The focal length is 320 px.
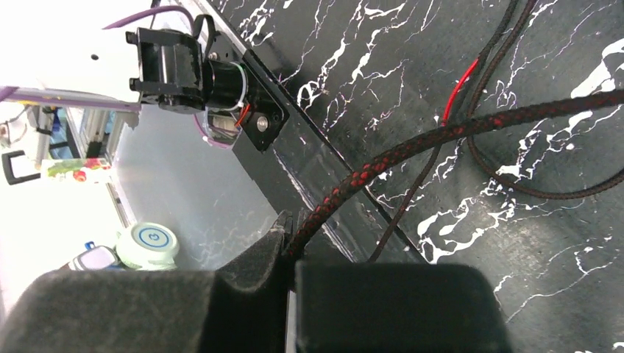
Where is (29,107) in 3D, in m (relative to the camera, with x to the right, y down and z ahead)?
(-0.930, -0.239, 1.035)

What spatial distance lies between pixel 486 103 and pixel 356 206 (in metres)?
0.158

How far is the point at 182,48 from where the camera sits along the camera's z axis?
13.46 inches

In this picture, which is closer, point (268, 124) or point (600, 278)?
point (600, 278)

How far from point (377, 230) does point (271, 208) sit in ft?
0.517

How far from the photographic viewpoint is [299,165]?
39.5 cm

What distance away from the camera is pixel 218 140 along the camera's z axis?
49.7 centimetres

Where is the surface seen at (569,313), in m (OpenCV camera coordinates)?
(0.188, 0.098, 0.232)

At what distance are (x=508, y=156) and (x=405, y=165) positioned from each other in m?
0.086

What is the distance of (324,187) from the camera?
0.372m

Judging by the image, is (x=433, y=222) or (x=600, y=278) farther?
(x=433, y=222)

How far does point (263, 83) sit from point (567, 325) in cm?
39.3

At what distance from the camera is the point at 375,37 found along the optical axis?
31.4cm

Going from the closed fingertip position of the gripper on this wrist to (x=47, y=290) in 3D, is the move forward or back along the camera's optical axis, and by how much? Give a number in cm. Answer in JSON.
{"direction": "back", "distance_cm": 11.7}

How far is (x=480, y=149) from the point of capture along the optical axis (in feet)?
0.859

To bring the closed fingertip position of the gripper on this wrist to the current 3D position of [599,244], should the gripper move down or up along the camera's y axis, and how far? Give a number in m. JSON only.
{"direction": "down", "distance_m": 0.027}

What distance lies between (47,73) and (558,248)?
454 mm

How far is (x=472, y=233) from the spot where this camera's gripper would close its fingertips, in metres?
0.191

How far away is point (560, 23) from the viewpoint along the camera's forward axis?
223 millimetres

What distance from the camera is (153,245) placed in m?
0.558

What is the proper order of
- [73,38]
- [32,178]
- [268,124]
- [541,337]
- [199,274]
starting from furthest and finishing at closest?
[32,178] → [268,124] → [73,38] → [541,337] → [199,274]

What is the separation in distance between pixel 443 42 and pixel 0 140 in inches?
54.37

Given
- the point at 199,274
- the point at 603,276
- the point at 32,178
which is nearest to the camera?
the point at 199,274

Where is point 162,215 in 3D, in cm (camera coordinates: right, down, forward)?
(-30.6, 7.4, 64.8)

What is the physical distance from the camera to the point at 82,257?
0.527 metres

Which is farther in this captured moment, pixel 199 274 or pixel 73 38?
pixel 73 38

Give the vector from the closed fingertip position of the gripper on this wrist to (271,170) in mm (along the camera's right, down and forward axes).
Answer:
(-47, -30, 276)
